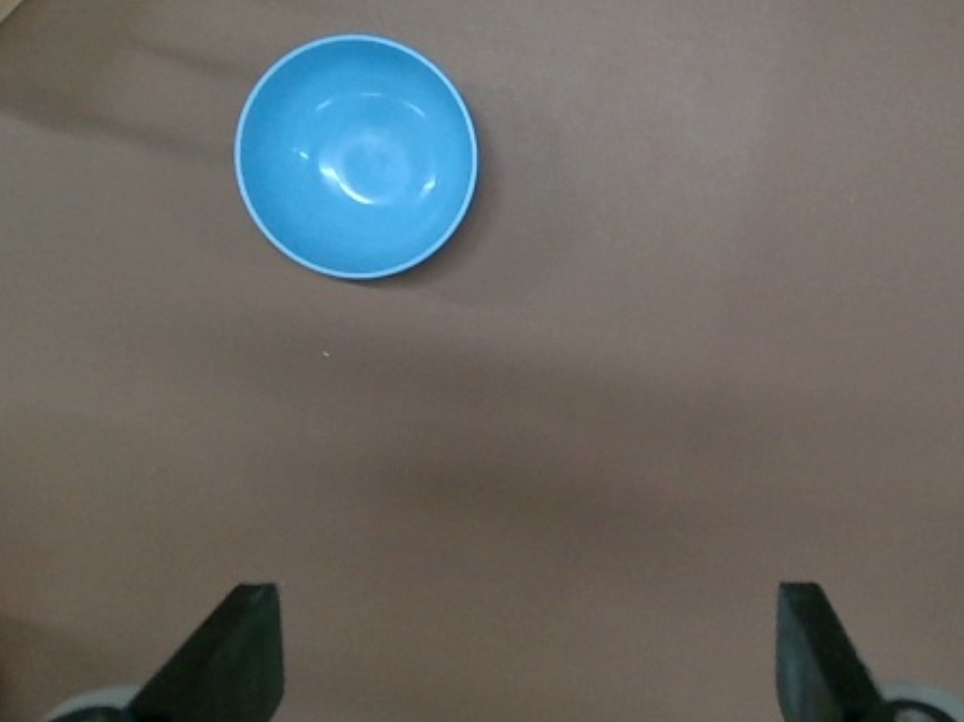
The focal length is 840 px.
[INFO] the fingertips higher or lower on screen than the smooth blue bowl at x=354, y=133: Lower.
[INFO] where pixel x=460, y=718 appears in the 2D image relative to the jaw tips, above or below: Below.
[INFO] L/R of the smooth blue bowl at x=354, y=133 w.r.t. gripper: Left.
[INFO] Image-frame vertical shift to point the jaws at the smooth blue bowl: Up.
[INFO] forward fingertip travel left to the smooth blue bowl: 34.7 centimetres.
